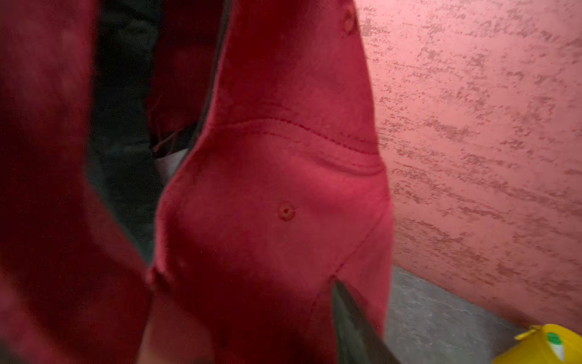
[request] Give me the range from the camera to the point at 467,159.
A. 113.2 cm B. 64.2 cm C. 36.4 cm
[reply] C
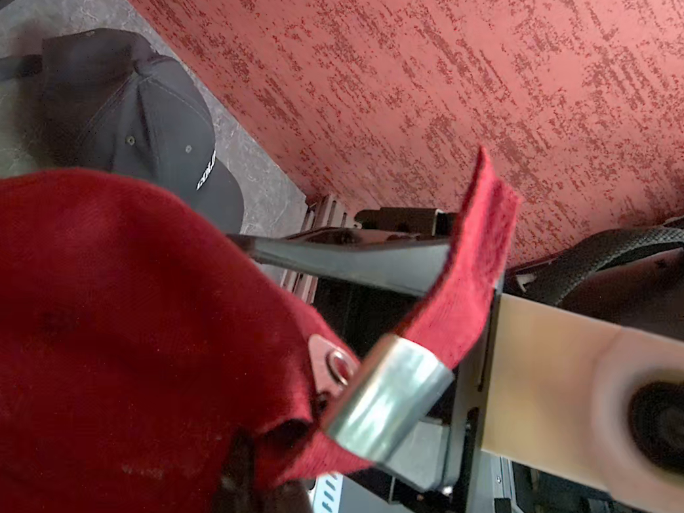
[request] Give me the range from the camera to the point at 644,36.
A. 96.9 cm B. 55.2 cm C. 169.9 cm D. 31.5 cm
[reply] B
